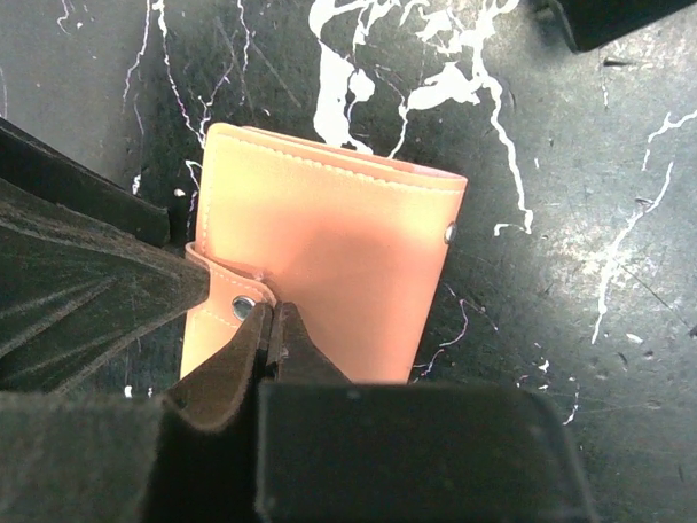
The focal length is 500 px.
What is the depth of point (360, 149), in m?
0.152
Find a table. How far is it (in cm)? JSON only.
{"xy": [616, 203], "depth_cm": 13.4}
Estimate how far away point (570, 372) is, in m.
0.152
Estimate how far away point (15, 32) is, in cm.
17.9
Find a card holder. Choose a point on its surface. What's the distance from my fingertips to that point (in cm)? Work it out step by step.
Where the fingertips would meet: at (272, 314), depth ≈ 14.9 cm
Card holder: at (333, 232), depth ≈ 14.3 cm
Forward = object depth - fingertip depth = 14.3 - 14.9 = -0.6 cm
Right of the fingertips ≈ 1.8 cm
Down from the fingertips ≈ -2.4 cm
Straight-line distance = sqrt(forward^2 + right^2 + down^2) = sqrt((-0.6)^2 + 1.8^2 + (-2.4)^2) = 3.1 cm
